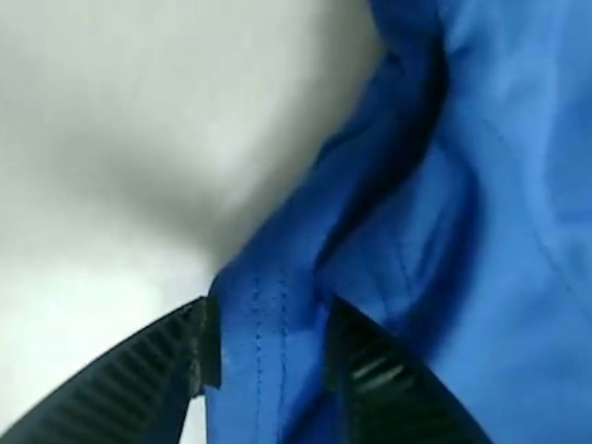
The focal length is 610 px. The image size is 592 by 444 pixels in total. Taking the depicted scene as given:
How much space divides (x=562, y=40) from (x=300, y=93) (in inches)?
2.21

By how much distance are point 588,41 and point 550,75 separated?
0.035ft

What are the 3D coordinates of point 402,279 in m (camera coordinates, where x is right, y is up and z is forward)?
(0.023, -0.013, 0.137)

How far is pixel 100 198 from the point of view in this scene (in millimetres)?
129

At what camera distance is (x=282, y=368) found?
136mm

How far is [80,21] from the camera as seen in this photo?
119mm

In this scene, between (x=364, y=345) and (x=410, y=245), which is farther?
(x=410, y=245)

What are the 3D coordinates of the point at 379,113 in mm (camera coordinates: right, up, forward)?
(17, 23, 131)

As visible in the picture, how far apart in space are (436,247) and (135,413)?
7.5 cm

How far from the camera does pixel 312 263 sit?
5.21 inches

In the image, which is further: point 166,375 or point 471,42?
point 471,42

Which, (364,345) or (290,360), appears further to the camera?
(290,360)

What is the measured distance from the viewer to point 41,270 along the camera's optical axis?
0.130 meters

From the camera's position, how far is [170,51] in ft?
0.407

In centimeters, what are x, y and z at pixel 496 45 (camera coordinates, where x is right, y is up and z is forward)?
(4.0, 3.6, 12.8)

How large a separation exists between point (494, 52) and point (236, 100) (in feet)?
0.175

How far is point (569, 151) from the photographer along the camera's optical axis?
0.141 m

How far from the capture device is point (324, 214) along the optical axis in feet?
0.430

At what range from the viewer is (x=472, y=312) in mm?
140

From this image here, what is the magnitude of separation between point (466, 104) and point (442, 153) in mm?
11
